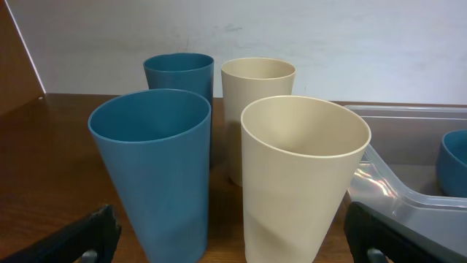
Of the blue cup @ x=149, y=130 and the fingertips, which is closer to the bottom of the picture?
The fingertips are closer to the bottom edge than the blue cup @ x=149, y=130.
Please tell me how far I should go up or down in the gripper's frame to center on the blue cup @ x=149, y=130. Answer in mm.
In gripper coordinates, the vertical correction needed to align with the blue cup @ x=149, y=130 is 28 millimetres down.
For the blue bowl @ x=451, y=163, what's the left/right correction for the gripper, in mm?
Best guess: 275 millimetres to the right.
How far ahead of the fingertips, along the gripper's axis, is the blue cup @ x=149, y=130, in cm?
Close to 13.8 centimetres.
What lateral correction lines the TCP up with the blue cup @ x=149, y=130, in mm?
Roughly 82 millimetres to the left for the blue cup @ x=149, y=130.
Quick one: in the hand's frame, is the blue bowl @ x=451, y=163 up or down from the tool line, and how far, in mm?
The up/down offset of the blue bowl @ x=451, y=163 from the tool axis, in the gripper's own frame, is 94 millimetres down.
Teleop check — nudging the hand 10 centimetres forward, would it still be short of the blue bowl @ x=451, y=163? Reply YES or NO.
YES
